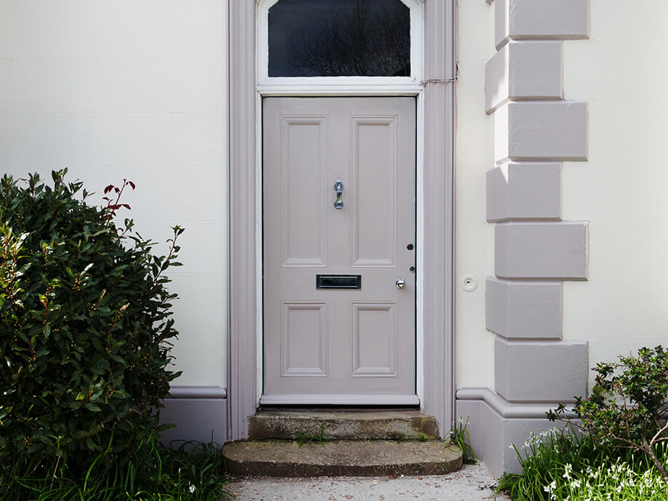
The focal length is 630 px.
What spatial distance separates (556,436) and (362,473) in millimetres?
1134

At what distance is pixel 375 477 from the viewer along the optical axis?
374cm

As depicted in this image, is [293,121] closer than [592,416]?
No

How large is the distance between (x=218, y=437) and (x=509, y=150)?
2536 millimetres

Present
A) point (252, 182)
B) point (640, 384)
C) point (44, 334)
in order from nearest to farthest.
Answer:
point (44, 334), point (640, 384), point (252, 182)

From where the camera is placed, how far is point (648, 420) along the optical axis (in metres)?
3.34

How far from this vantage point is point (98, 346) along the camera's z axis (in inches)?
119

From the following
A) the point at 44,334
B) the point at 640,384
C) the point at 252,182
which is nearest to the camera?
the point at 44,334

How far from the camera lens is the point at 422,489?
357cm

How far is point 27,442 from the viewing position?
116 inches

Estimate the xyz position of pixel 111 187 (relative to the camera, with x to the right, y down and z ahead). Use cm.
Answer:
(-125, -35, 355)

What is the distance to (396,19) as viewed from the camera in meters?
4.30

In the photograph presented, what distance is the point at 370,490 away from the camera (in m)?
3.57

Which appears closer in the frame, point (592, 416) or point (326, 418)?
point (592, 416)

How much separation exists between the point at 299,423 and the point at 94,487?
136 centimetres

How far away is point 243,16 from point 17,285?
223 centimetres

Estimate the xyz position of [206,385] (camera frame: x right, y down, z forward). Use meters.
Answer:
(-0.83, 0.88, 4.09)

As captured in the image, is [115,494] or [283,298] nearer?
[115,494]

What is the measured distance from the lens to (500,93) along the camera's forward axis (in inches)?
147

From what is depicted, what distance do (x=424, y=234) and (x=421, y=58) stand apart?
3.90ft

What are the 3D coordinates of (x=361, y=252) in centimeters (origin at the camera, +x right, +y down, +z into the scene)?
(19, 1, 429)

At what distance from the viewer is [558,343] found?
11.9ft

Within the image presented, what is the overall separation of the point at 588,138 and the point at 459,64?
96 cm
